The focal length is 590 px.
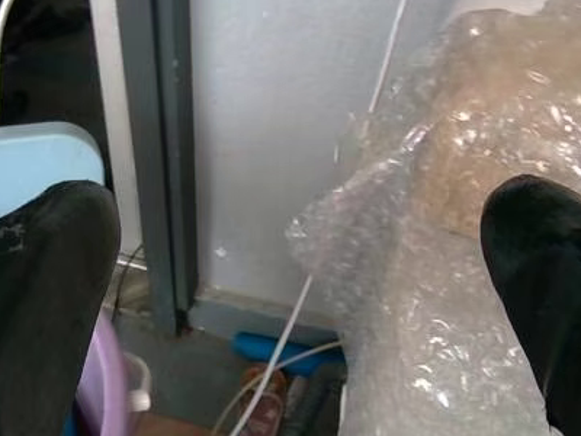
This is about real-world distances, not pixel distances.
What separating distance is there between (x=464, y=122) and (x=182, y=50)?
2.036ft

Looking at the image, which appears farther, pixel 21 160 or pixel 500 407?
pixel 21 160

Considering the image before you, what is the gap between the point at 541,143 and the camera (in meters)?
0.160

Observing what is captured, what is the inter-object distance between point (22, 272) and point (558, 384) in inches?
2.78

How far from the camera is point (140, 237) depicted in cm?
92.3

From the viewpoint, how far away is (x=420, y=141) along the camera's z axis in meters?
0.176

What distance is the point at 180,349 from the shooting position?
0.939 metres

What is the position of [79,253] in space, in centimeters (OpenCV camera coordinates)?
(-2.9, 0.5, 8.1)

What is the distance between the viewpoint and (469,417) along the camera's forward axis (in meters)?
0.198

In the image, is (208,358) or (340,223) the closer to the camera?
(340,223)

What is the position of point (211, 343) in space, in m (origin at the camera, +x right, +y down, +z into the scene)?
(-0.124, 0.196, 0.936)

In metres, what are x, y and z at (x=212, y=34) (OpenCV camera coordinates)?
(-0.097, -0.230, 0.722)

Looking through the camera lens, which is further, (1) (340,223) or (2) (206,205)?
(2) (206,205)

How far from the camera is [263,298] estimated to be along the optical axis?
895 mm

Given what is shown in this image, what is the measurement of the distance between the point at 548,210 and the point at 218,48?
69.0 cm

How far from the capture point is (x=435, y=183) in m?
0.178

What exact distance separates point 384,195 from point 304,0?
518mm

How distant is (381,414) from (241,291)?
683mm

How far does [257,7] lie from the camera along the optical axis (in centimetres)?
67.9

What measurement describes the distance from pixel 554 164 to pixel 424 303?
6.1 cm

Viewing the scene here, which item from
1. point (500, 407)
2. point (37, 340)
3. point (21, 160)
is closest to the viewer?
point (37, 340)

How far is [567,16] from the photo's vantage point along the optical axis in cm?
16.8

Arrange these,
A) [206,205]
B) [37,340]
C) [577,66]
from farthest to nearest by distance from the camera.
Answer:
[206,205] → [577,66] → [37,340]
